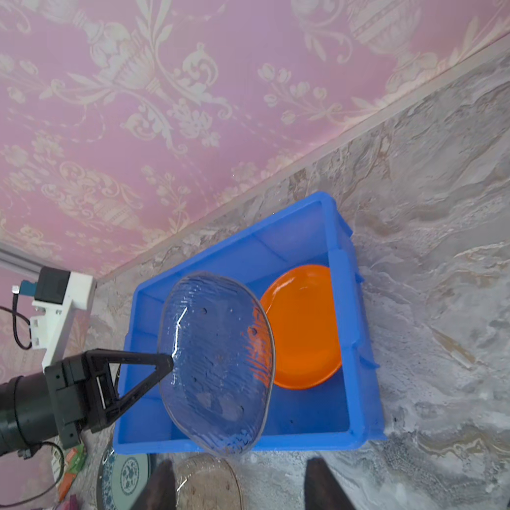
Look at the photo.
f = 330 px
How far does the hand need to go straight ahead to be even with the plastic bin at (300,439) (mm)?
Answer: 141 mm
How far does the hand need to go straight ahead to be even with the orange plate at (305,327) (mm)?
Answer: 291 mm
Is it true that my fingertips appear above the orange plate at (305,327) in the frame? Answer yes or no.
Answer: no
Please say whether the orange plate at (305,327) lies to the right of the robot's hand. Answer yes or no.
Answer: yes
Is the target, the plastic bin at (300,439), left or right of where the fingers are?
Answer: right
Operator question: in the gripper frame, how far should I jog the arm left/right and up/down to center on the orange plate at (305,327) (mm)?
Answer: right: 89 mm, down: 142 mm
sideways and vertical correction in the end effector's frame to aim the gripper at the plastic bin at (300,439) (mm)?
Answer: right: 56 mm, down: 153 mm
